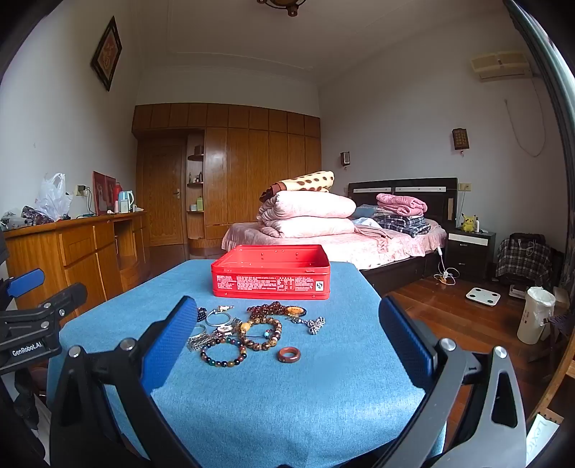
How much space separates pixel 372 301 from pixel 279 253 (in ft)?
1.058

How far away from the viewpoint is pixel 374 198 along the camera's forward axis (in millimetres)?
3105

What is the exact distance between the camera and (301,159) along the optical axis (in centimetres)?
413.6

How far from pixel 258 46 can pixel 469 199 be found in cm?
379.1

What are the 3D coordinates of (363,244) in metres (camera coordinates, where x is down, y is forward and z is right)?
(0.054, 1.440, 0.512)

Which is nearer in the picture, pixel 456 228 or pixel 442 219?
pixel 456 228

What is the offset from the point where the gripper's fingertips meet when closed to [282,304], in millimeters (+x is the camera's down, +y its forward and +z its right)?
(94, 284, -12)

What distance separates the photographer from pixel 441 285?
1640 mm

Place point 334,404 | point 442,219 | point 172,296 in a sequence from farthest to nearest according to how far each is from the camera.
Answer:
point 442,219
point 172,296
point 334,404

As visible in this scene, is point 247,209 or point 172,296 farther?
point 247,209

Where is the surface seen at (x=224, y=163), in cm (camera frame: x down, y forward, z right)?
(-124.1, 353.5, -107.9)

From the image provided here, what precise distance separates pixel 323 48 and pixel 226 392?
417.0 centimetres

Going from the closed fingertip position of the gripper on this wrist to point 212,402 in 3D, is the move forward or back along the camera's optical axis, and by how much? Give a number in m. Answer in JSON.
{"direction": "forward", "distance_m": 0.039}

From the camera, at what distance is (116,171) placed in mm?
2280

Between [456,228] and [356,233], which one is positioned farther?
[456,228]

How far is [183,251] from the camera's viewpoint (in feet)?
11.166

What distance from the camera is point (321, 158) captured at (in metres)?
4.296

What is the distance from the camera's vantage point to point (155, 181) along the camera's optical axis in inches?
137.56

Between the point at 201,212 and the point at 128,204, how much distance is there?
1.783m

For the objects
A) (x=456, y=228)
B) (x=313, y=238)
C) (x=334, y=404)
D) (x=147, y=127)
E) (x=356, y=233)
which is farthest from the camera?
(x=147, y=127)

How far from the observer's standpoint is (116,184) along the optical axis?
193.5 centimetres

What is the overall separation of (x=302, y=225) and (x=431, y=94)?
2513 millimetres

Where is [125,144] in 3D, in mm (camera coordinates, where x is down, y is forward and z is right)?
(-1451, 2565, -2555)

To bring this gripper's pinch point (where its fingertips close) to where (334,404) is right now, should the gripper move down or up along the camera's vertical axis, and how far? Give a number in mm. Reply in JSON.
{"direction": "down", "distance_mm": 130}

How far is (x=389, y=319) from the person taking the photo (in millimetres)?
92

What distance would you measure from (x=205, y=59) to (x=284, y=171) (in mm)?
2696

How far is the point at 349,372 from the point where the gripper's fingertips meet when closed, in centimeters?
16.5
